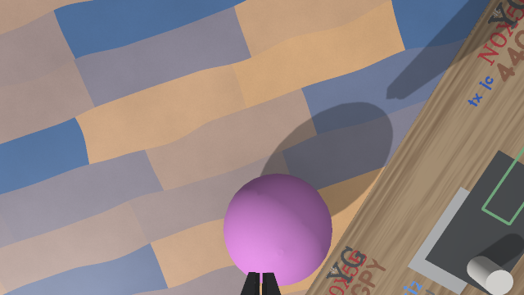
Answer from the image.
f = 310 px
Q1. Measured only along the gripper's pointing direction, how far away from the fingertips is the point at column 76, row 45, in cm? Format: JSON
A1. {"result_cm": 7.9}

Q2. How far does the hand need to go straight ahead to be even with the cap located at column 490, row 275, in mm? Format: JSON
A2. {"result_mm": 58}

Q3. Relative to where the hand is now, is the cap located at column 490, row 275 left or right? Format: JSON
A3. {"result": "right"}

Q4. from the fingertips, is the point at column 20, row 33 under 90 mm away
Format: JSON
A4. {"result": false}

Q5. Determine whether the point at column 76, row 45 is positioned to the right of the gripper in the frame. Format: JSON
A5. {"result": false}

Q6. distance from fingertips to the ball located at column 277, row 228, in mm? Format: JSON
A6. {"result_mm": 25}

